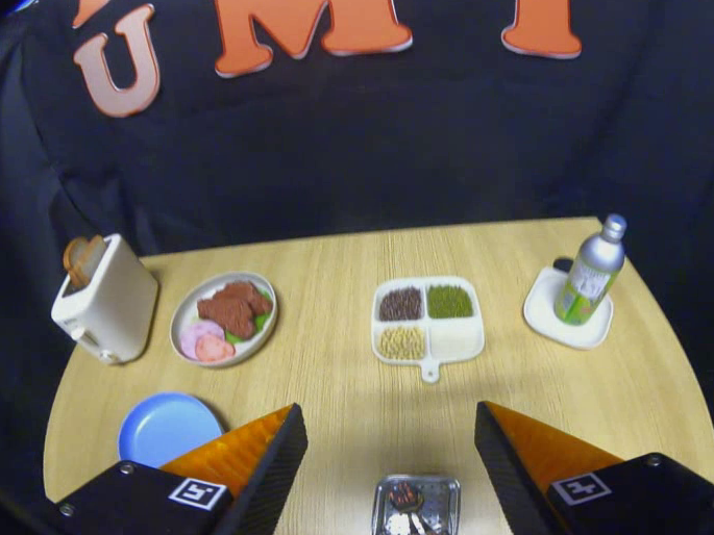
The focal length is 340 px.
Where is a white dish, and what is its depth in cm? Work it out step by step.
Location: (452, 334)
Edges: (371, 332), (482, 326)
Size in the image = √((482 - 371)² + (332 - 326)²) = 111 px
Actual size ≈ 15.6 cm
Depth = focal length × actual size / size in the image = 340 × 15.6 / 111 = 47.8 cm
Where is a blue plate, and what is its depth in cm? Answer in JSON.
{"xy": [170, 425], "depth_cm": 37.3}
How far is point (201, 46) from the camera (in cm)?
40.8
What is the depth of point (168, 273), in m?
0.659
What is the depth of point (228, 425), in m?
0.390
